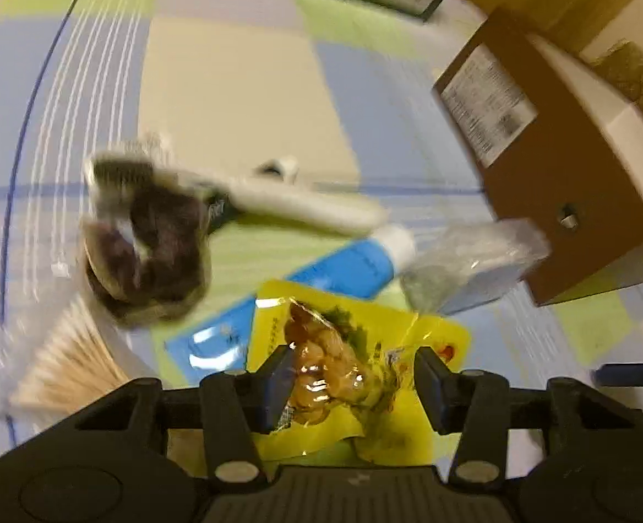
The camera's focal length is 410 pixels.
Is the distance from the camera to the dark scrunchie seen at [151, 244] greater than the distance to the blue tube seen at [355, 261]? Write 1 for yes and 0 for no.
0
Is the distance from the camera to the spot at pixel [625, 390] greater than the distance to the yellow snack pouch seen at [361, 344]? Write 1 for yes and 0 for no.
1
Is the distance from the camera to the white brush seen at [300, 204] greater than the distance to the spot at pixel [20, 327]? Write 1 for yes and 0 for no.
1
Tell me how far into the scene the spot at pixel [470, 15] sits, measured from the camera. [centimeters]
59.9 cm
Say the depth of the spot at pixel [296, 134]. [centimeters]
26.6 cm
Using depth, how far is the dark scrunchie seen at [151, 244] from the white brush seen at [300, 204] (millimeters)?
84 mm
